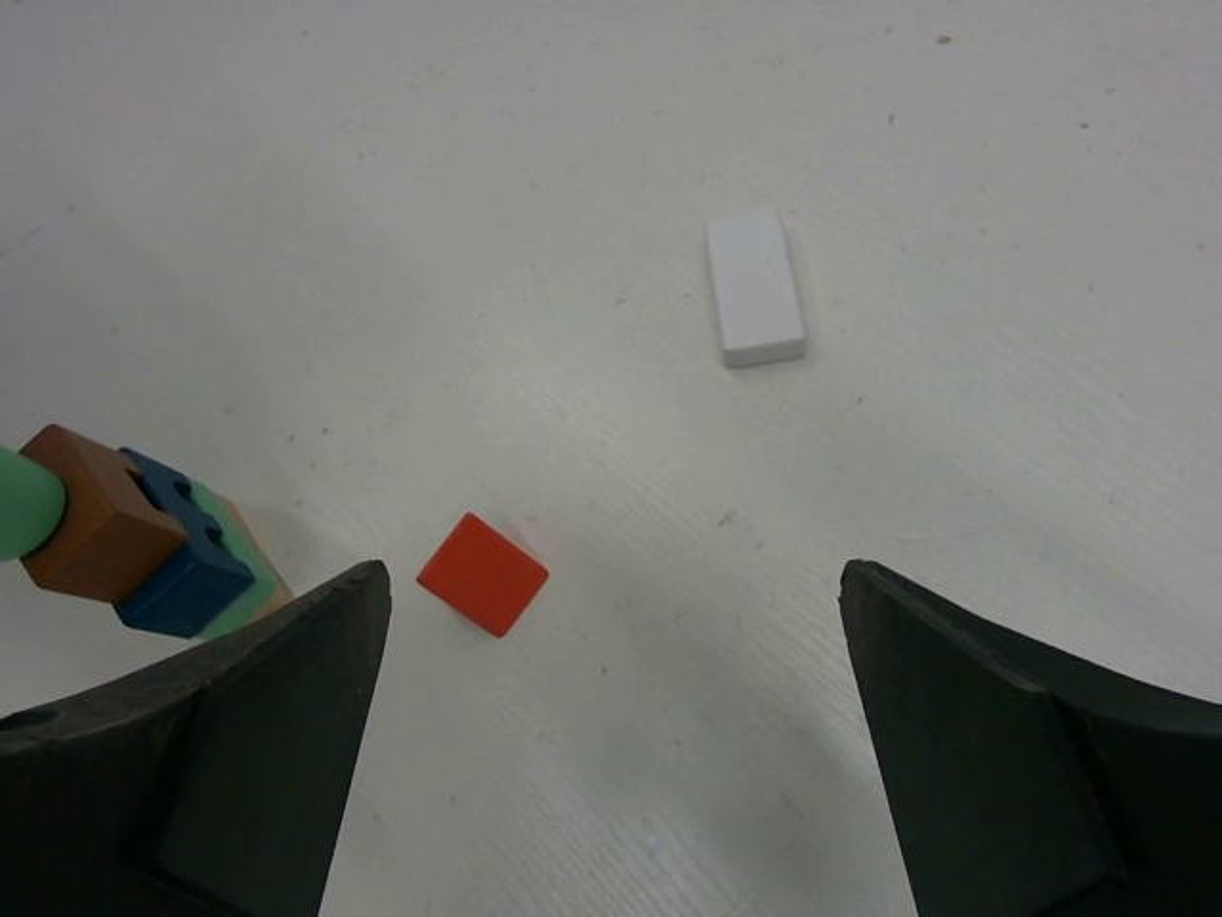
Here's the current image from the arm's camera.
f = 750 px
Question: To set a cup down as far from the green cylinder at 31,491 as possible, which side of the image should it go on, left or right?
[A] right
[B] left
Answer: [A] right

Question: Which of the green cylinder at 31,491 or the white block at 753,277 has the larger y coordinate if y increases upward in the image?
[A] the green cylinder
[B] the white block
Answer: [B] the white block

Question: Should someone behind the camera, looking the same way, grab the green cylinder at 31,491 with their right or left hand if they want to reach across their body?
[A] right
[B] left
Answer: [A] right

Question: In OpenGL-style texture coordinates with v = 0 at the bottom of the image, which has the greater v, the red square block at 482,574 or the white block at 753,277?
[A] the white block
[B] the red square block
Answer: [A] the white block

